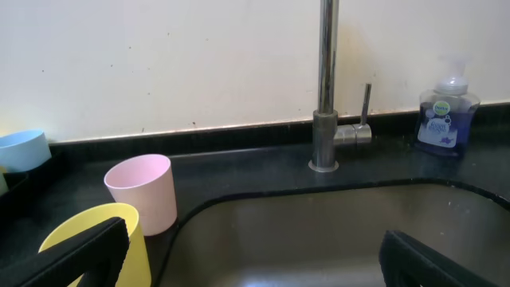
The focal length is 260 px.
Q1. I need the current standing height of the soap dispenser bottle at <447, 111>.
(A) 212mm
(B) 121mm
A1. B

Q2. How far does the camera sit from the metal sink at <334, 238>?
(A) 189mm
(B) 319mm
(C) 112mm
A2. B

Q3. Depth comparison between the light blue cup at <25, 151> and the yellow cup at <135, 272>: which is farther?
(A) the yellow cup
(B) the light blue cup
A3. B

